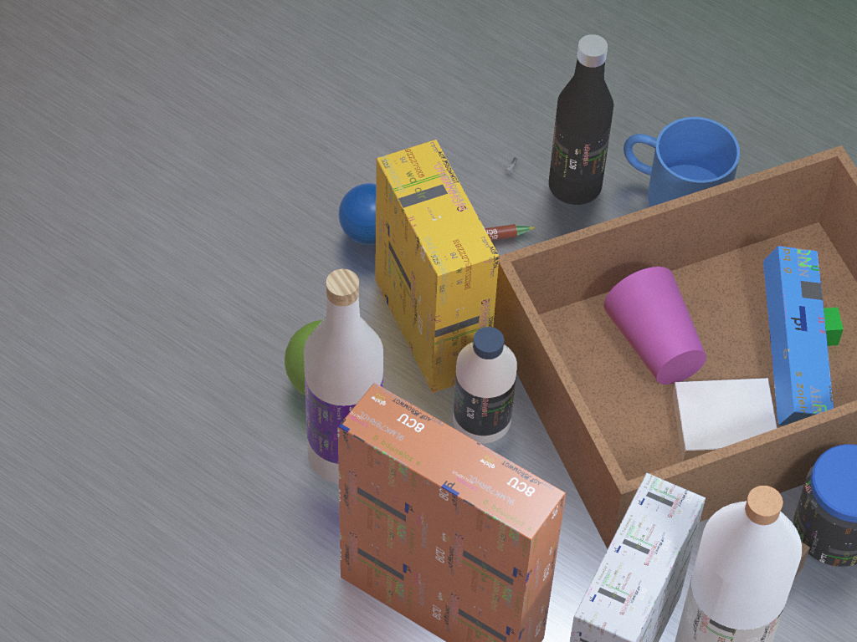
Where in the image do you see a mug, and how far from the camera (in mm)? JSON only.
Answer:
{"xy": [686, 158], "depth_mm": 2484}

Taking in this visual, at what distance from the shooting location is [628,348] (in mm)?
2354

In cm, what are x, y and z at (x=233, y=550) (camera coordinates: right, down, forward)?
(-19.4, 22.8, 221.0)

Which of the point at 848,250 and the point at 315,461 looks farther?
the point at 848,250

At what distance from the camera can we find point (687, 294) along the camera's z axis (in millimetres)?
2395

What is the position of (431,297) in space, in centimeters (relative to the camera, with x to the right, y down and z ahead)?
(0.3, -2.3, 219.3)

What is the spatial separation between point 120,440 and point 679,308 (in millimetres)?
591

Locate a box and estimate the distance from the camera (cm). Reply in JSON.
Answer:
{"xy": [797, 333], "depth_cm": 228.6}

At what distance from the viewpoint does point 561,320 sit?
2372 millimetres

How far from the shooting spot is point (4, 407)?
90.46 inches

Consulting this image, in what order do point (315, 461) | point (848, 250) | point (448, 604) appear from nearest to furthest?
point (448, 604) → point (315, 461) → point (848, 250)

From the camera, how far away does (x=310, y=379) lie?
6.974 feet

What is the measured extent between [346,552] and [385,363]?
0.878ft

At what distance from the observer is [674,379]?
7.572 feet

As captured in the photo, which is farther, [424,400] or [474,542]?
[424,400]

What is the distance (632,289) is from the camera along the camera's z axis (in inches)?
90.78

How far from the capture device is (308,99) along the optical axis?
253.9 cm

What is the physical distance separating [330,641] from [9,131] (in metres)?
0.731

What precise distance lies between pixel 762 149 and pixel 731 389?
0.348 meters
